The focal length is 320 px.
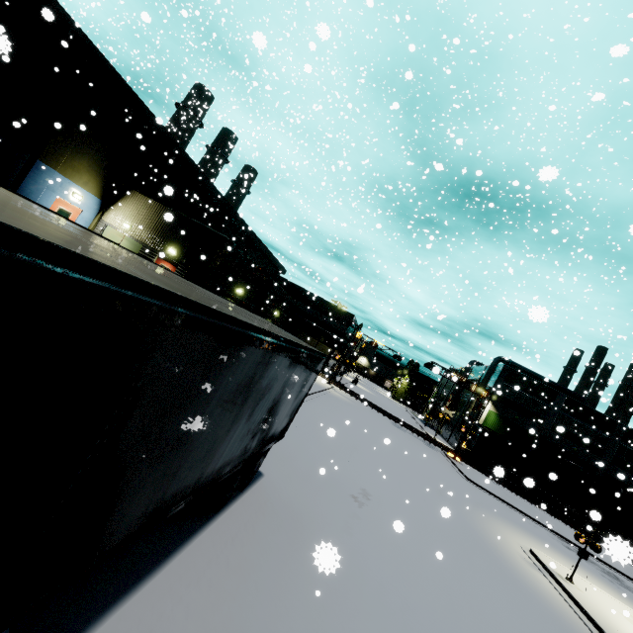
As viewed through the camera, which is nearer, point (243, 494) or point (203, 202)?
point (243, 494)

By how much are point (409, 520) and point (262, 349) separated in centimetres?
1172

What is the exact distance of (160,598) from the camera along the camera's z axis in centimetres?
446

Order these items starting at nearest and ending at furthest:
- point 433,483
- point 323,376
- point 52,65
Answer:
point 52,65
point 433,483
point 323,376

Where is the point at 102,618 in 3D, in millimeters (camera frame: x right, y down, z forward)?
(-2620, 3698, 3873)

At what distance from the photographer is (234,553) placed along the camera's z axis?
5988 millimetres

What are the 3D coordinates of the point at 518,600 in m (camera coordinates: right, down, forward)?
(6.87, 9.67, 10.76)

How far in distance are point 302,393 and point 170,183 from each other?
20099 mm

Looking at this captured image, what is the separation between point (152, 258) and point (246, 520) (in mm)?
15184

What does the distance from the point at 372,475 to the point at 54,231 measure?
16076mm

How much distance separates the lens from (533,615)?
1030cm

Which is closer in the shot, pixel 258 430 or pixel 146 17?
pixel 146 17

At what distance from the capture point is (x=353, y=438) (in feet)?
66.7

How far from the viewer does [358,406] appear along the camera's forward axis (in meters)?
37.1

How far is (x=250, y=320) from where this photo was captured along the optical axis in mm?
4793

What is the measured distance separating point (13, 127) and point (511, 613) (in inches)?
1038

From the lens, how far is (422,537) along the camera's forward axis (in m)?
11.4

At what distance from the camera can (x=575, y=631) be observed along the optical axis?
10.9 metres

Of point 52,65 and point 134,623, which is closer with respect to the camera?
point 134,623

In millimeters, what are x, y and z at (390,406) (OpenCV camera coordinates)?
(15788, 19178, 67812)

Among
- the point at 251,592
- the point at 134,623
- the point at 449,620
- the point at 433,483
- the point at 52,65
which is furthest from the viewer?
the point at 433,483

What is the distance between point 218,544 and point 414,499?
12.1m

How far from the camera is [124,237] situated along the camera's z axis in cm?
1842
